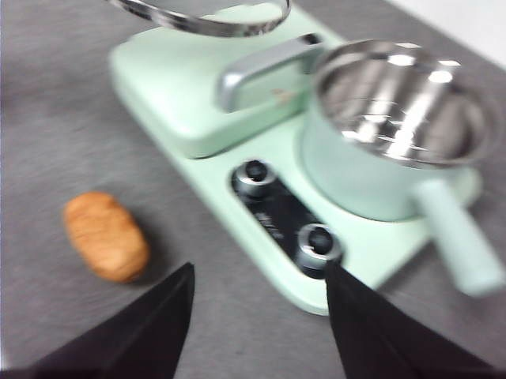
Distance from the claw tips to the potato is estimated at 227 millimetres.
